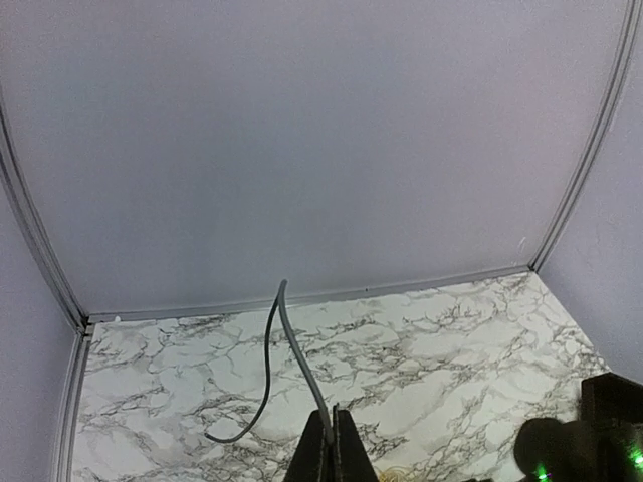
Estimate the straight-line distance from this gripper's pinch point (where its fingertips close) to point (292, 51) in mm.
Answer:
457

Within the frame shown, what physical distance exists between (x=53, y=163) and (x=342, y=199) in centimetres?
49.6

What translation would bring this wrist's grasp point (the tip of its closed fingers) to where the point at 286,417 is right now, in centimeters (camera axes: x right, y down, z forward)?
(-6.6, 21.7, 40.1)

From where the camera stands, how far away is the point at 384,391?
547 millimetres

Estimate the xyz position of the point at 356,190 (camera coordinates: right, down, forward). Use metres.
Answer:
(0.049, -0.100, 0.583)

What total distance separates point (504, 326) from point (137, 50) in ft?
2.79

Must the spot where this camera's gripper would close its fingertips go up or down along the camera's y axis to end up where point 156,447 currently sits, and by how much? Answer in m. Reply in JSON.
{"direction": "down", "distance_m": 0.256}

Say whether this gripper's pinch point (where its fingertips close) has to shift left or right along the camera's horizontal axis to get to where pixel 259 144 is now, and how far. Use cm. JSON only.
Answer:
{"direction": "left", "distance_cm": 10.3}

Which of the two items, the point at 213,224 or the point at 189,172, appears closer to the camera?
the point at 189,172

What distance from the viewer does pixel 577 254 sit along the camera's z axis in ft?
2.44

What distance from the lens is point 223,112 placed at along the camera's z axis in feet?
1.45

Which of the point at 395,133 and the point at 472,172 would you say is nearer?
the point at 395,133

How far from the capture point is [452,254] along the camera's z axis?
2.484 feet

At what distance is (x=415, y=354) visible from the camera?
61.2cm

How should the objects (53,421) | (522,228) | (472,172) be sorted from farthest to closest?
1. (522,228)
2. (472,172)
3. (53,421)

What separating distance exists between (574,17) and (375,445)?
2.835ft

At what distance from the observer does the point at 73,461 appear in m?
0.36

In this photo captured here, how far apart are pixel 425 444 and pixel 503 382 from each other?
8.52 inches

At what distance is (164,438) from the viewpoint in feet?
1.42

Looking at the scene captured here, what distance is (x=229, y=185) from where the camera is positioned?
51.8 cm

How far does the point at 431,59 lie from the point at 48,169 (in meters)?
0.63

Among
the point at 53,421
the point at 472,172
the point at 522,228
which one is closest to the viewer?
the point at 53,421

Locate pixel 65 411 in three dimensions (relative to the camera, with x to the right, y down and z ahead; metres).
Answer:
(-0.468, 0.291, 0.432)

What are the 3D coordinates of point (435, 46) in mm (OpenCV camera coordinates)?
(168, -313, 447)

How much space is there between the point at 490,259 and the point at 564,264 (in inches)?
9.34

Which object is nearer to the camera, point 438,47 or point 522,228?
point 438,47

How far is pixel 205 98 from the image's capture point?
1.389ft
